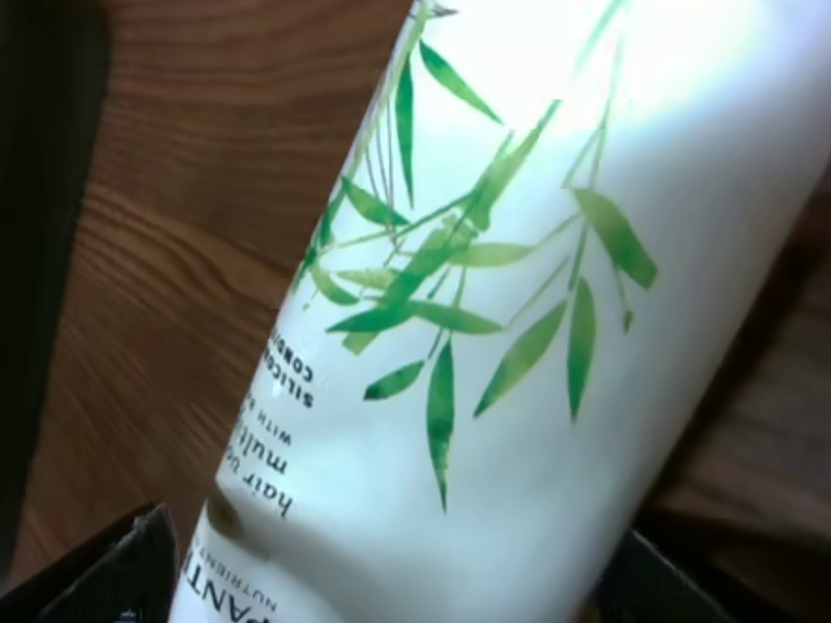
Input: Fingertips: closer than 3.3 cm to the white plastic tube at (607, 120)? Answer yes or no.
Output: no
